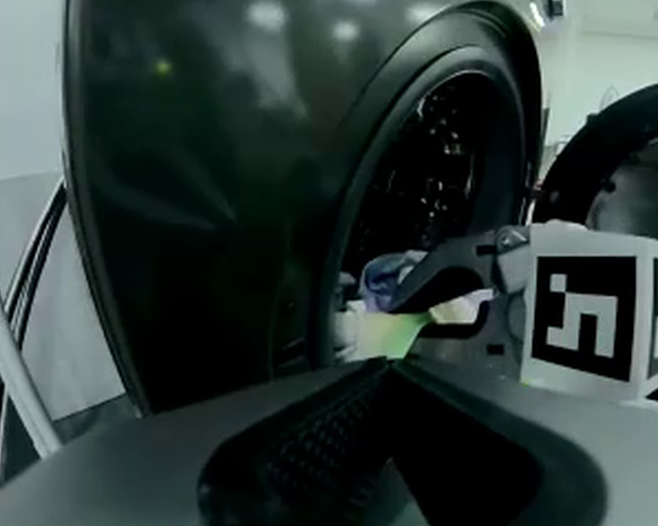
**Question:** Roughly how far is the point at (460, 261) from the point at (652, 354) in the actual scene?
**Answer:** 13.6cm.

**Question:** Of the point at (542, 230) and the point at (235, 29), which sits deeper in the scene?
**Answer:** The point at (542, 230).

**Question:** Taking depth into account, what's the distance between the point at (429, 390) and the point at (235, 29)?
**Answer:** 13.5cm.

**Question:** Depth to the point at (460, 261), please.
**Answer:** 22.2cm.

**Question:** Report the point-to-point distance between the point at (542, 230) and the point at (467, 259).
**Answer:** 7.1cm.

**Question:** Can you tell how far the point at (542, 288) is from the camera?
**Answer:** 14.7cm.

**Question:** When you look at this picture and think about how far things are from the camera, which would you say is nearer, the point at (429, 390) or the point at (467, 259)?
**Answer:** The point at (429, 390).

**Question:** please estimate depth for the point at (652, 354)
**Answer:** 9.9cm.

